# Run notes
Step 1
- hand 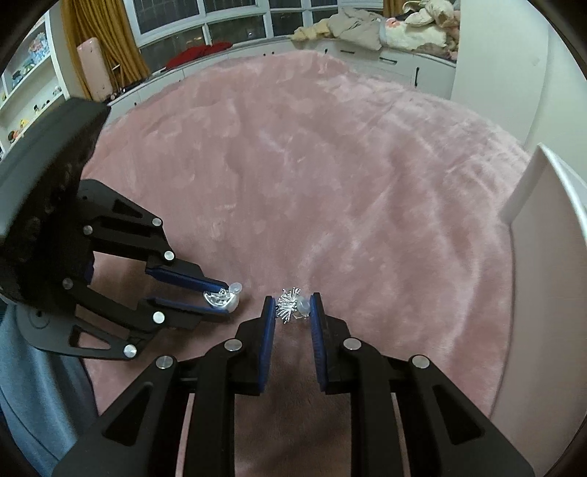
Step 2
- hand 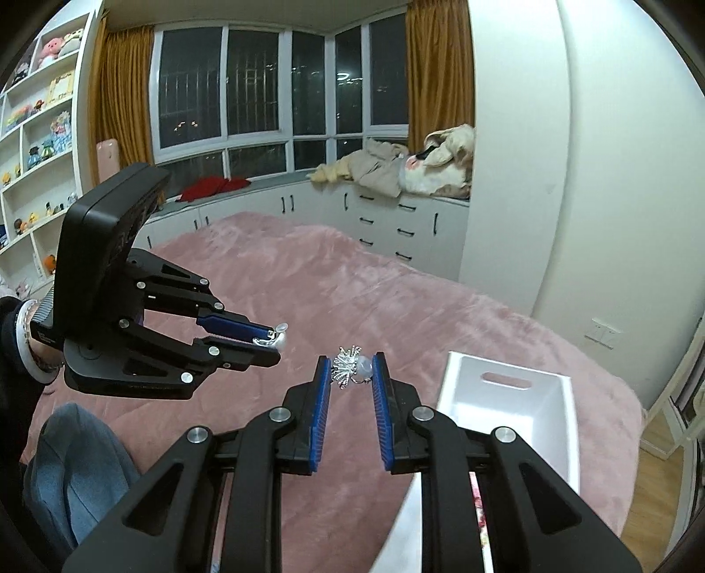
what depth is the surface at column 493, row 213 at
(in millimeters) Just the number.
935
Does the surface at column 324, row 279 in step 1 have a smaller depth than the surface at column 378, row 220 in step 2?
Yes
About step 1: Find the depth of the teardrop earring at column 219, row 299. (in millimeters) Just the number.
143
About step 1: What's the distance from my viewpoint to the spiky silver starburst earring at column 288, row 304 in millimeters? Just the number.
149
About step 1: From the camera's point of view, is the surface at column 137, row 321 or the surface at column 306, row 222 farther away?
surface at column 306, row 222
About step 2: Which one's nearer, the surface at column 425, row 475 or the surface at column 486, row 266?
surface at column 425, row 475
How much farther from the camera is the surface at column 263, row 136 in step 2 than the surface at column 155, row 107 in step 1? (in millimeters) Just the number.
1838
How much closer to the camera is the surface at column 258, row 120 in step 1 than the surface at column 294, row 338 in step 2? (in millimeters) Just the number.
213
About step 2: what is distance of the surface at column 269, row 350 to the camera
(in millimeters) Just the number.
178
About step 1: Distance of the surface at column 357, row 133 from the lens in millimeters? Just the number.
253
